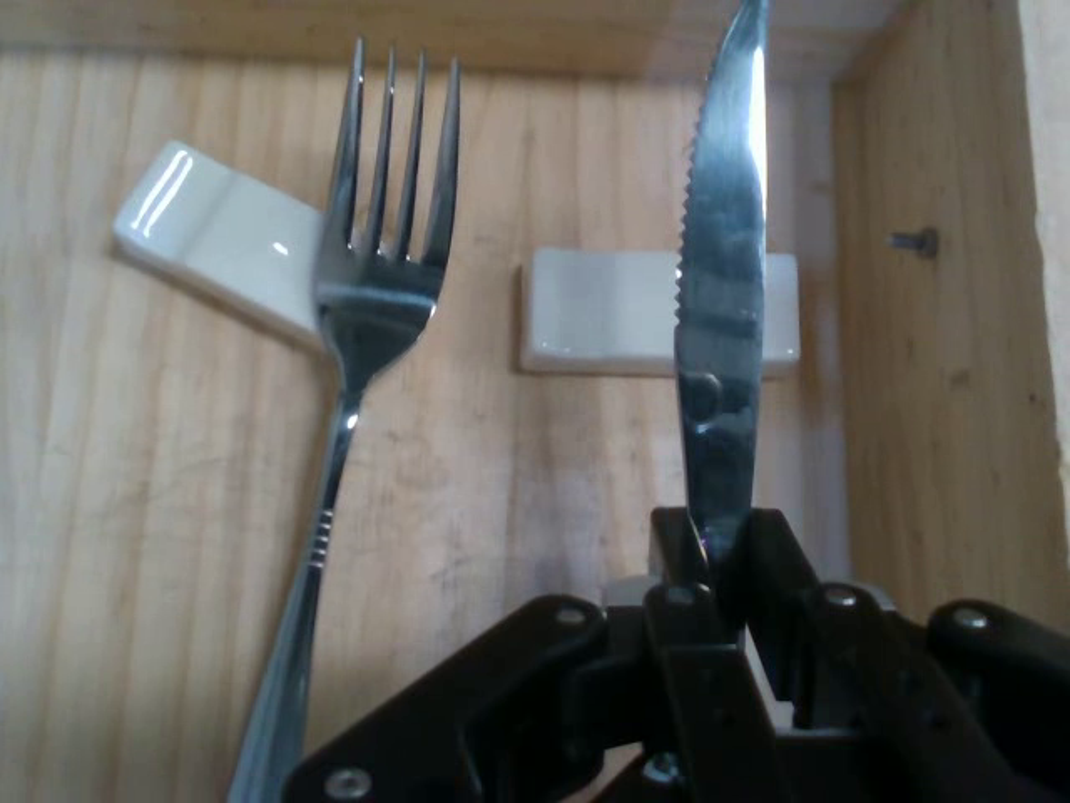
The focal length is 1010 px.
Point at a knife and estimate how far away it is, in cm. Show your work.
Pixel: (723, 318)
Edge pixels: (677, 300), (762, 303)
Size in pixels = √((762 − 677)² + (303 − 300)²) = 85 px
Physical size ≈ 1.4 cm
Depth = focal length × physical size / size in pixels = 1010 × 1.4 / 85 = 16.6 cm
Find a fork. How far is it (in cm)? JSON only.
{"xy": [371, 335], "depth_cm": 26.2}
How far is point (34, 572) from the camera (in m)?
0.265
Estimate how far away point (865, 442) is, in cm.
27.8
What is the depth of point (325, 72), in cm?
30.2
